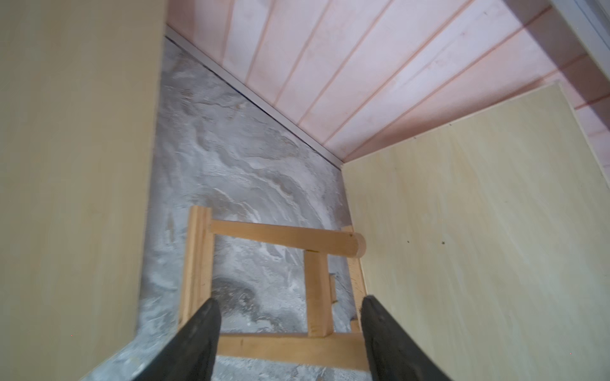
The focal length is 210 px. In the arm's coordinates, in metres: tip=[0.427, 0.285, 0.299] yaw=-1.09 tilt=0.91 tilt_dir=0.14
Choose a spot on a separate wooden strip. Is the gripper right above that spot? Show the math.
Separate wooden strip: at (333, 242)
Where the gripper would land: (220, 286)
Gap right in the image ≈ 0.060 m
Gap up in the image ≈ 0.039 m
Image right, in the arm's axes = (cos(yaw), sin(yaw)) = (cos(-1.09), sin(-1.09)) = (0.462, -0.887)
Image up, in the arm's axes = (-sin(yaw), cos(yaw)) = (0.887, 0.462)
Move = gap right · image right + gap up · image up = 0.060 · (0.462, -0.887) + 0.039 · (0.887, 0.462) = (0.062, -0.035) m
New position = tip + move = (0.427, 0.285) + (0.062, -0.035) = (0.489, 0.250) m
Distance to move = √(0.062² + (-0.035)²) = 0.071 m
Lined up (within 0.02 m)? 0.071 ≥ 0.02, so no
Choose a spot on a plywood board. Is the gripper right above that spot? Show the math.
Plywood board: at (479, 204)
Where the gripper would land: (220, 286)
Gap right in the image ≈ 0.308 m
Gap up in the image ≈ 0.104 m
Image right, in the arm's axes = (cos(yaw), sin(yaw)) = (cos(-1.09), sin(-1.09)) = (0.462, -0.887)
Image up, in the arm's axes = (-sin(yaw), cos(yaw)) = (0.887, 0.462)
Move = gap right · image right + gap up · image up = 0.308 · (0.462, -0.887) + 0.104 · (0.887, 0.462) = (0.235, -0.225) m
New position = tip + move = (0.427, 0.285) + (0.235, -0.225) = (0.662, 0.060) m
Distance to move = √(0.235² + (-0.225)²) = 0.325 m
Lined up (within 0.02 m)? 0.325 ≥ 0.02, so no
